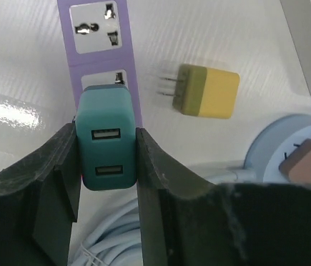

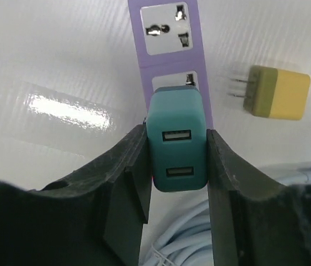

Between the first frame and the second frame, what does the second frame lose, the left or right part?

right

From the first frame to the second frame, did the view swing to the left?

yes

